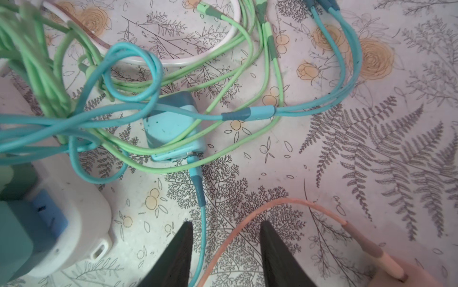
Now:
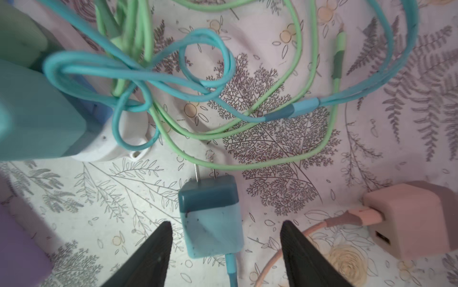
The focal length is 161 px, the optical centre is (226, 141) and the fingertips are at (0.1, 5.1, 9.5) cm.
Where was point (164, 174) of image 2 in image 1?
[124, 274]
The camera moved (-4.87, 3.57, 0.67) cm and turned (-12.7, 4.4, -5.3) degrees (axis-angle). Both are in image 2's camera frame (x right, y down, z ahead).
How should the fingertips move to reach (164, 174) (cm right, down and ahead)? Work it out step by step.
Match in image 1: (124, 274)
Lens distortion: small
Corrected for the turn = (124, 274) rotated by (12.7, -4.4, 5.3) degrees = (112, 218)
Shift in x = 112 - 164 = -52 px
Pixels from centre = 112 - 226 = -114 px
Depth = (focal length * move right - pixels from centre * move ahead) / shift = (161 * (-4.87) - (-114) * 0.67) / (-52) = (-784.07 - (-76.38)) / (-52) = -707.69 / (-52) = 13.6 cm
Right of the camera ~ -5.2 cm
Down from the camera ~ 2.6 cm
From the fingertips = (right, down, depth) - fingertips = (-5.2, 2.6, 13.6) - (0.1, 5.1, 9.5) = (-5.3, -2.5, 4.1) cm
Is that point where the fingertips would close? no
